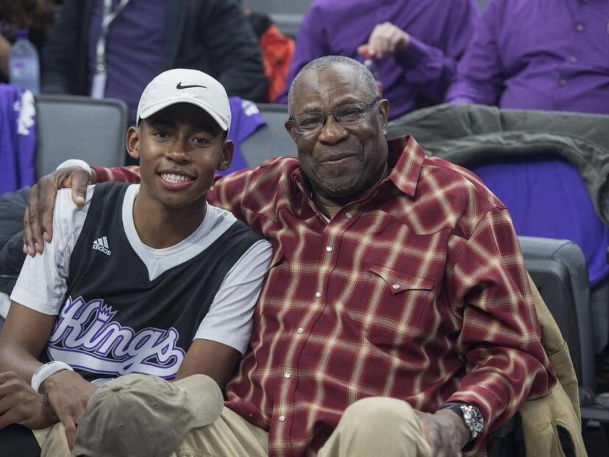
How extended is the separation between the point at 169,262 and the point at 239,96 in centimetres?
210

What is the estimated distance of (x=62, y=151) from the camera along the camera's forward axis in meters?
4.05

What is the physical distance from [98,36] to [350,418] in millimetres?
3076

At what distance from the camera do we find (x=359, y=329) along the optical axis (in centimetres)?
247

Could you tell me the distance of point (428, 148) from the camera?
3.55 metres

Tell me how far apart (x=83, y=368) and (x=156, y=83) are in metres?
0.72

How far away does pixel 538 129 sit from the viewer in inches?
138

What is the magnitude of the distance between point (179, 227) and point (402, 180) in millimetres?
568

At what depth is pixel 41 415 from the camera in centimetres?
235

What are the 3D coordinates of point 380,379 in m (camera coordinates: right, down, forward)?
(0.17, 0.35, 2.42)

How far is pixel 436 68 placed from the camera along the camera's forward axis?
4.39 m

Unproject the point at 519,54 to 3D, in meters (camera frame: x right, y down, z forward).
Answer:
(0.85, -0.69, 4.16)

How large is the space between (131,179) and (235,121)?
1.15 metres

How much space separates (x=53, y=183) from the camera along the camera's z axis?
8.92 feet

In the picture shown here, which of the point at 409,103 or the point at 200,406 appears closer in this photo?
the point at 200,406

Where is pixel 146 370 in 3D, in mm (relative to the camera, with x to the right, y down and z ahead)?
(-382, 345, 2561)

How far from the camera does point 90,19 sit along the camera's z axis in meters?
4.71

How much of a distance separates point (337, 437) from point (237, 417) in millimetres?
473

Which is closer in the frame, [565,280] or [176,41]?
[565,280]

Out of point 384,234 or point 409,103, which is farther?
point 409,103

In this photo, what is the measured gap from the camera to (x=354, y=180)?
2.60m

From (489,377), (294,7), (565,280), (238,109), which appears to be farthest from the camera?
(294,7)

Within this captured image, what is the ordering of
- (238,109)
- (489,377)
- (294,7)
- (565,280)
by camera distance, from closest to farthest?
(489,377)
(565,280)
(238,109)
(294,7)
